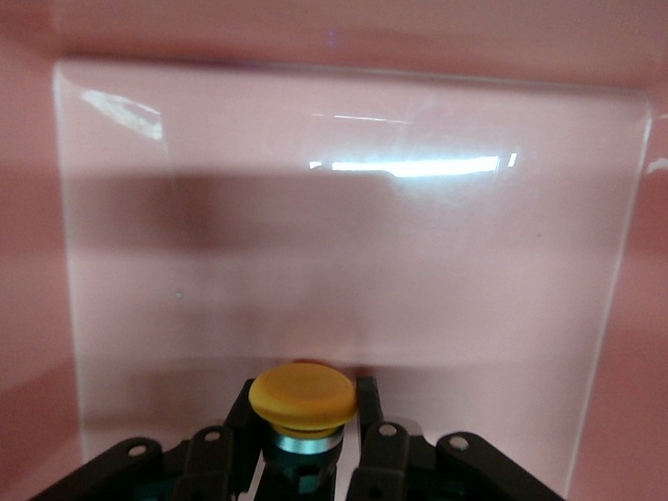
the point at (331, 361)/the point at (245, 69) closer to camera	point at (245, 69)
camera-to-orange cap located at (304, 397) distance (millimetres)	142
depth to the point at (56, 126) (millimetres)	150
